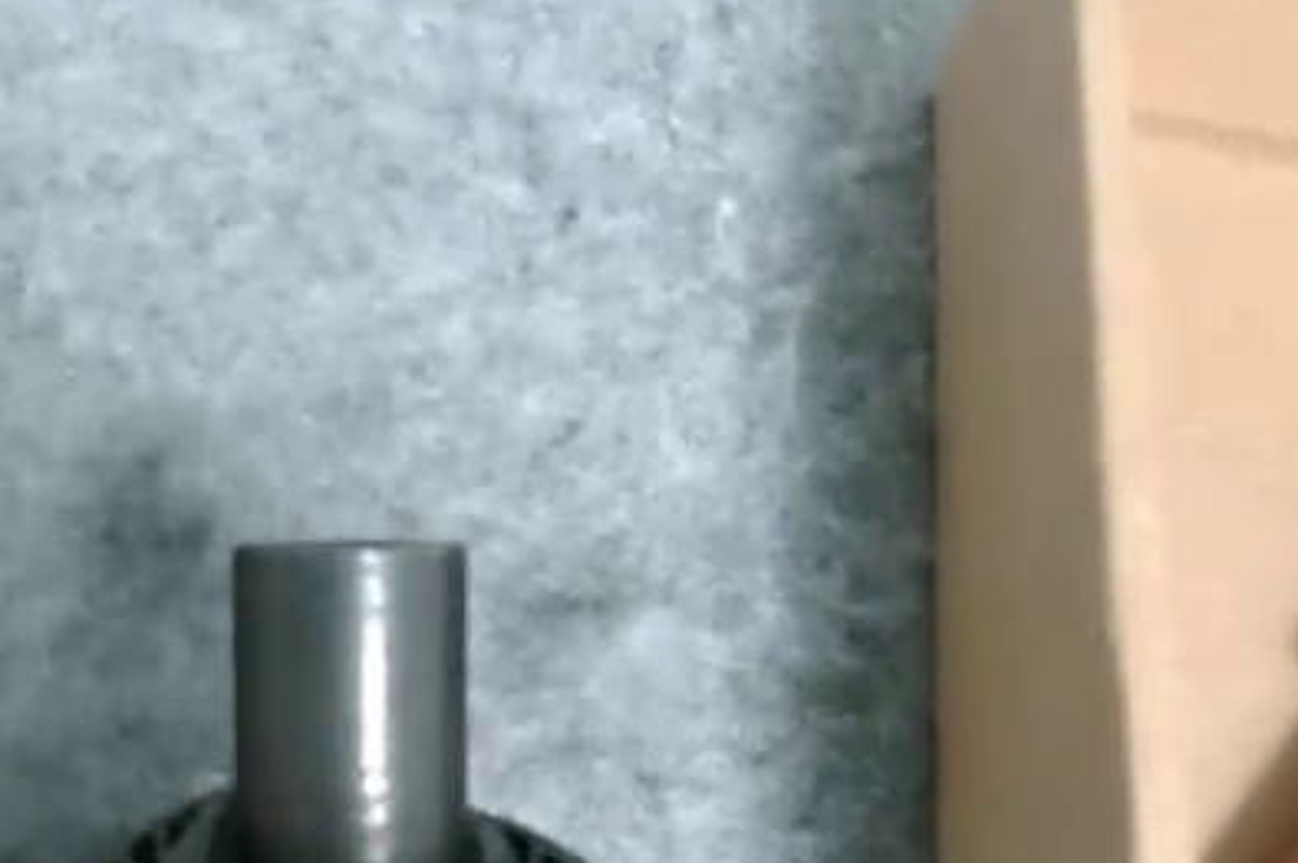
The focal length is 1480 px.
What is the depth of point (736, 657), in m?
0.167
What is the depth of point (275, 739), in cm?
11.8
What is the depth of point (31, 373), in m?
0.167
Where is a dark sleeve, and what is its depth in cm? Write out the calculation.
Pixel: (347, 732)
Edges: (235, 777), (466, 777)
Size in pixels = 466 - 235 = 231 px
Physical size ≈ 1.9 cm
Distance from the camera = focal length · physical size / size in pixels = 1480 · 1.9 / 231 = 12.2 cm
